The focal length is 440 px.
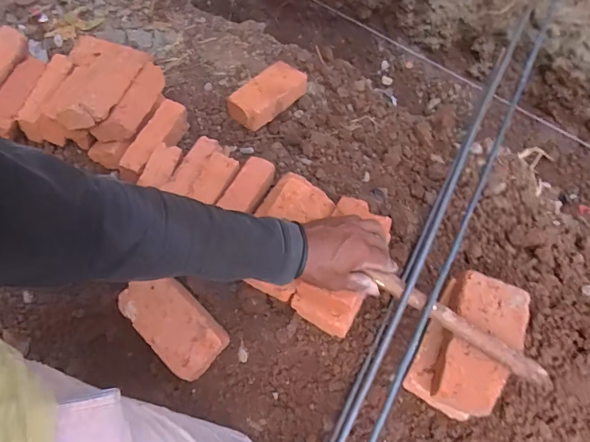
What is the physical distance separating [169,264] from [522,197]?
670 mm

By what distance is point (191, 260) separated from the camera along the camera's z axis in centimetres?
40.7

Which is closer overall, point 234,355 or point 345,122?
point 234,355

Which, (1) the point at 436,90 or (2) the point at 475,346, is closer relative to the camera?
(2) the point at 475,346

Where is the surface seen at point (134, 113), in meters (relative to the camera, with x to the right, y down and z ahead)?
(-0.263, -0.177, 0.692)

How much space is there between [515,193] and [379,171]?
0.26 m

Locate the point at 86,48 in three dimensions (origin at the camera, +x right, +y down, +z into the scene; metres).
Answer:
(-0.411, -0.340, 0.819)

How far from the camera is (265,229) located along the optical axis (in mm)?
451

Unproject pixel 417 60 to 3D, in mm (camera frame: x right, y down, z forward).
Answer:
(331, -439, 1205)

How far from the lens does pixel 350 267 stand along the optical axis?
0.48 metres

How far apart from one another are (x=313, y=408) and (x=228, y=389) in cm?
12.0

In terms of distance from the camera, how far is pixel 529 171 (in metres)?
0.86

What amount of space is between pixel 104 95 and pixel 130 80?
67 millimetres

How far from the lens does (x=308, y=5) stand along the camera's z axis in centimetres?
118.5

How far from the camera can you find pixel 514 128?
3.838ft

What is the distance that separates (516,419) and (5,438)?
537 millimetres

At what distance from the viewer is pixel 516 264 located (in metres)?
0.70

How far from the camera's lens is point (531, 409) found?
0.55 meters

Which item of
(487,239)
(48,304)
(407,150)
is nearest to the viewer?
(48,304)

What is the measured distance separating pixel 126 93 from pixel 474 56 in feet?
2.91

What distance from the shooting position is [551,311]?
62.8 cm

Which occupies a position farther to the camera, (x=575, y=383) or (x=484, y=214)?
(x=484, y=214)

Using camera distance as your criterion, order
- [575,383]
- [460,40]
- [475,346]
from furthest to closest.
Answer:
[460,40], [575,383], [475,346]
